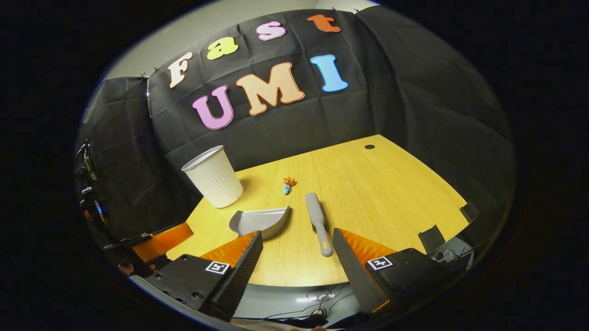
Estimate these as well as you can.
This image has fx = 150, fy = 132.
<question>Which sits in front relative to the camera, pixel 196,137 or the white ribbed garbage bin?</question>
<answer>The white ribbed garbage bin.</answer>
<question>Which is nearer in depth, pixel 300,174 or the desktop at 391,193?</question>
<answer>Going with the desktop at 391,193.</answer>
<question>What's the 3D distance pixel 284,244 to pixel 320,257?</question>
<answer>They're about 0.118 m apart.</answer>
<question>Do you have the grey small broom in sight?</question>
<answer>yes</answer>
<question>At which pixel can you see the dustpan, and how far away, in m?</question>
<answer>258,221, 0.493 m</answer>
